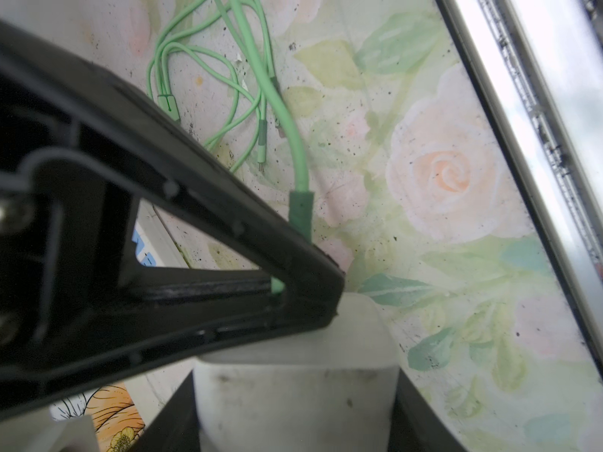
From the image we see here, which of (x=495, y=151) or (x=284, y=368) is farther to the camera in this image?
(x=495, y=151)

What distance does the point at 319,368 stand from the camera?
0.218ft

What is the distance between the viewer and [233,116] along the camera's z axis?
8.54 inches

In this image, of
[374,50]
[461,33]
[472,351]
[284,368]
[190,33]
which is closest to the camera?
[284,368]

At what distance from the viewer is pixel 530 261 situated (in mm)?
153

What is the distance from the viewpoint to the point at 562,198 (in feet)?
0.45

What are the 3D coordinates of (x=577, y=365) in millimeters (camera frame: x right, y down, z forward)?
(165, 78, 157)

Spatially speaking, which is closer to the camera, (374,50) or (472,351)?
(374,50)

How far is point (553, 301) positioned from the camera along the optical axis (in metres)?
0.15

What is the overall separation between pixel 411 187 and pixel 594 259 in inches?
3.88

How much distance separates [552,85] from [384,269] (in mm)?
134

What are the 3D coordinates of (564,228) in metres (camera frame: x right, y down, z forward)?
(0.144, 0.001, 0.141)

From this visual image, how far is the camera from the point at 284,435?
0.07 meters

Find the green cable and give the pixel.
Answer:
(298, 157)

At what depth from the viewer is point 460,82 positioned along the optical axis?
14.2 centimetres

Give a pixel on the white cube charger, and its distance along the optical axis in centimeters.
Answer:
[296, 391], 6.8 centimeters

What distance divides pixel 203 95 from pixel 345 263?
0.613ft

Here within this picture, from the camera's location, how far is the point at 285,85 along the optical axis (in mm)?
188

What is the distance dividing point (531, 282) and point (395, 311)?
0.09 metres
